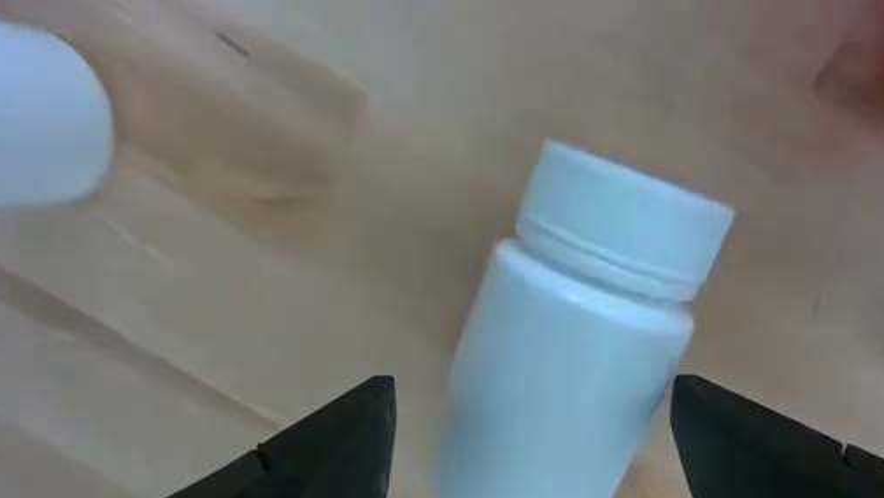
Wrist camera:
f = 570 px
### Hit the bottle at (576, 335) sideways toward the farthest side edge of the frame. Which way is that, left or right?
left

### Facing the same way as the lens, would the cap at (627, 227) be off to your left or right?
right

